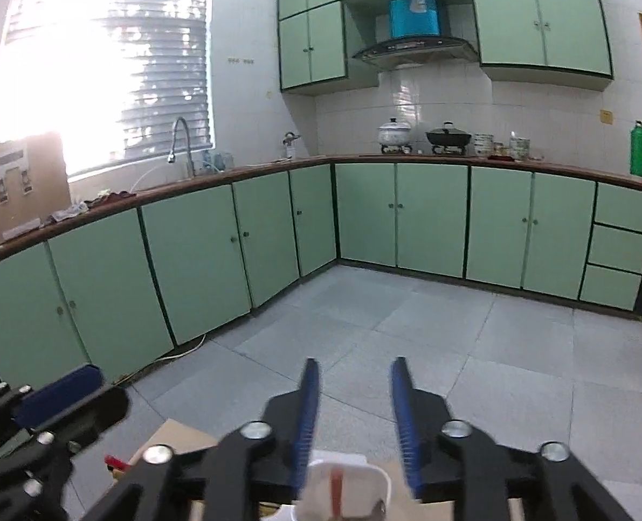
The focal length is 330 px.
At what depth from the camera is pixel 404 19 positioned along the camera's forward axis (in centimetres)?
179.3

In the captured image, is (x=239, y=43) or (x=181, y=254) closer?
(x=181, y=254)

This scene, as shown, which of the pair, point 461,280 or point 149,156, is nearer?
point 149,156

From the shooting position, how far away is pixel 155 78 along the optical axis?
1.62 m

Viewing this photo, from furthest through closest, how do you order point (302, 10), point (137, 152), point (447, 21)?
point (302, 10) > point (447, 21) > point (137, 152)

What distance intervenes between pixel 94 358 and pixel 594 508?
1534mm

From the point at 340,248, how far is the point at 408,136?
94.3 centimetres

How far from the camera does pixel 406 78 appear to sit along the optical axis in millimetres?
2213

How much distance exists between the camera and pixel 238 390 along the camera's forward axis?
4.069 feet

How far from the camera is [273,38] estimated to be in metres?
2.23

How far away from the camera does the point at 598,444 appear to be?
673mm

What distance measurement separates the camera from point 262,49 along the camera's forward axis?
7.173 ft

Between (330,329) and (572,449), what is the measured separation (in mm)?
1223

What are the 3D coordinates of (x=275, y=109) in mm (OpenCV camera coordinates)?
(-380, -1203, 2431)

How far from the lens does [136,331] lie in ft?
4.23

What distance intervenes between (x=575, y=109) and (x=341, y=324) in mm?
2057

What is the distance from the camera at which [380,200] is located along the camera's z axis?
6.911 ft

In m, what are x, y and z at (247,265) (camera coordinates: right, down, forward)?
(-0.390, 0.023, 1.734)

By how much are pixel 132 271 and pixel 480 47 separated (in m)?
2.12

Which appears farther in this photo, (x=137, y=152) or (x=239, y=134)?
(x=239, y=134)

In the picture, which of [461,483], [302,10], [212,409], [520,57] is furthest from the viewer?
[302,10]

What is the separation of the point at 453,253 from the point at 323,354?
1039mm

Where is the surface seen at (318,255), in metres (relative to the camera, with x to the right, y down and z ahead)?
(-0.019, -0.037, 2.256)
